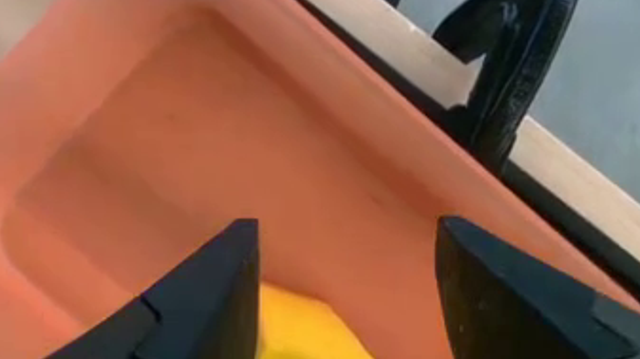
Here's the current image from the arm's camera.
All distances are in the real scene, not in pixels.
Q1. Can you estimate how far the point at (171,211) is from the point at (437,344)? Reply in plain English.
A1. A straight line from the point at (437,344) to the point at (171,211) would be 111 mm long.

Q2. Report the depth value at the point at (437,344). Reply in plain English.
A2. In camera coordinates, the point at (437,344) has a depth of 237 mm.

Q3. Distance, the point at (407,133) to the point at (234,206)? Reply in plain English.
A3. The real-world distance between the point at (407,133) and the point at (234,206) is approximately 77 mm.

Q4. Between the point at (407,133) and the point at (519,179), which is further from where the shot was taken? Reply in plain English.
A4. For the point at (519,179) versus the point at (407,133), the deeper object is the point at (519,179).

